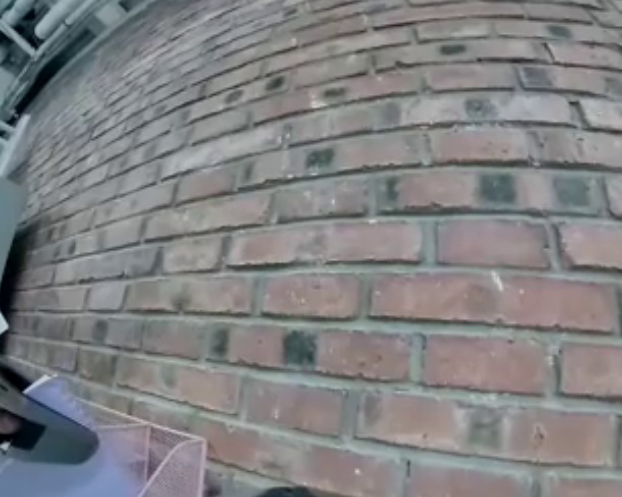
1. Depth of the point at <317, 483> from the viewer? In inches, please. Return JSON.
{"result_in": 9.3}
2. How far is the point at <415, 166> from where the picture was taken? In inches, please. Return JSON.
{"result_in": 13.7}
3. how far the point at <211, 353> from the point at <317, 483>
In inches, please. Return JSON.
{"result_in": 7.6}
4. What distance separates the point at <211, 353> from the camera? In inches, please. Return JSON.
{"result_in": 13.3}
5. Report the depth value at the point at <533, 206>. In inches, please. Return JSON.
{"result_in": 11.3}
6. the point at <433, 202> or the point at <339, 166> nearer to camera
Return JSON.
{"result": "point at <433, 202>"}
